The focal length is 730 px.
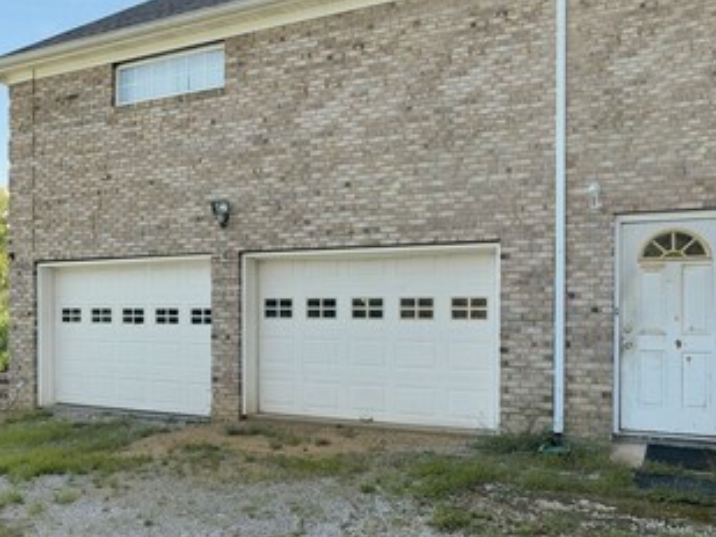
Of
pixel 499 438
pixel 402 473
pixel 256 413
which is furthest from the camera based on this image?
pixel 256 413

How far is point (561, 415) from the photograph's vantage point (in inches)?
293

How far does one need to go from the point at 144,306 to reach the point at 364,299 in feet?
10.9

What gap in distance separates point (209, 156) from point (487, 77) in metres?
3.55

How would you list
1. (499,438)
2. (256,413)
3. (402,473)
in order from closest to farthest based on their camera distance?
1. (402,473)
2. (499,438)
3. (256,413)

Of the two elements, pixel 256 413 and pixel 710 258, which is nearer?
pixel 710 258

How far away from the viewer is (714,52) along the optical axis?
23.6ft

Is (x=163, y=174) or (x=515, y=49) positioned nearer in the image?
(x=515, y=49)

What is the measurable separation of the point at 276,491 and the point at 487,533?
1.82 m

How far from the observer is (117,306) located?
10.2 m

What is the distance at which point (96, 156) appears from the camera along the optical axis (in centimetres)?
1012

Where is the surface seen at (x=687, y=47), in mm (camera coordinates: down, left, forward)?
(-2020, -3003, 7287)

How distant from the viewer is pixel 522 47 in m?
7.88

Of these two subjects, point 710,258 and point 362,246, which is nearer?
point 710,258

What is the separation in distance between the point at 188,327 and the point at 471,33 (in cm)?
497

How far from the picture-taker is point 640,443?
7.12 m

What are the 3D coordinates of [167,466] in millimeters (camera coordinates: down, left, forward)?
(1880, 1811, 6614)

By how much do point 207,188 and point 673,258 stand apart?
17.7 feet

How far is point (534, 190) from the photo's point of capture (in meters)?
7.73

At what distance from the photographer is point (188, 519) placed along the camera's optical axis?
4.97 metres

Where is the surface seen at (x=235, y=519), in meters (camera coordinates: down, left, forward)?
(1.78, 0.88, 4.96)

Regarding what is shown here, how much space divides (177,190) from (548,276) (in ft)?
15.8

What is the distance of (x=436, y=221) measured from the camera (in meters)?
8.11
